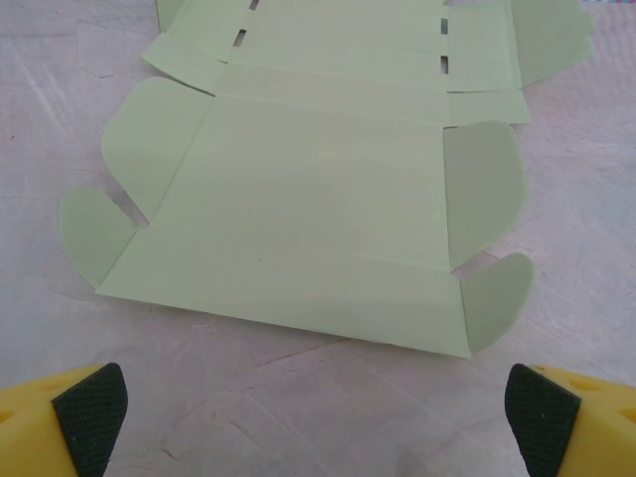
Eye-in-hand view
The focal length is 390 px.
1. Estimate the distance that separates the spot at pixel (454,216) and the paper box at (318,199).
0.068 m
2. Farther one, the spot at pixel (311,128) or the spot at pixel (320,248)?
the spot at pixel (311,128)
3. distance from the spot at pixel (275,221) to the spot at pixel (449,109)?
0.139 m
